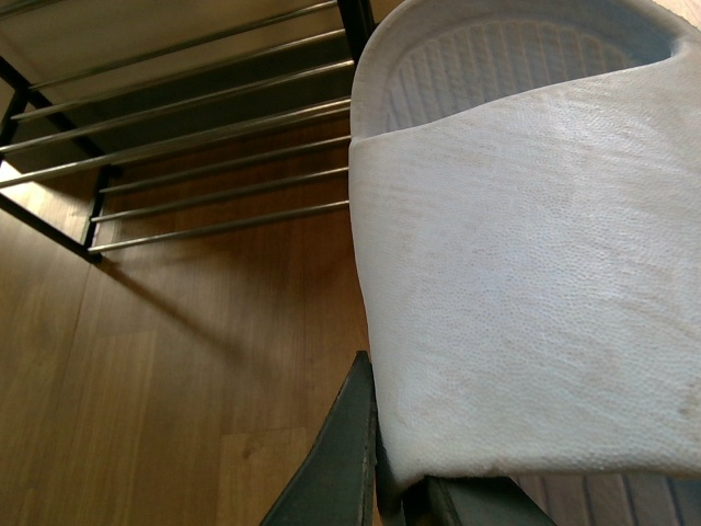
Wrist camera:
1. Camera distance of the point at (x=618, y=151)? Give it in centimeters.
7.2 centimeters
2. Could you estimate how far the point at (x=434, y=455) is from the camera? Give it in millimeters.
61 millimeters
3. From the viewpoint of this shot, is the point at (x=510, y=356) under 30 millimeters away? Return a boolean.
false
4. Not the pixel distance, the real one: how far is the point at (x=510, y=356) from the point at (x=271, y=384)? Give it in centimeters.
50.4 centimeters
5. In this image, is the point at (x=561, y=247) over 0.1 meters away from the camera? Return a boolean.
false
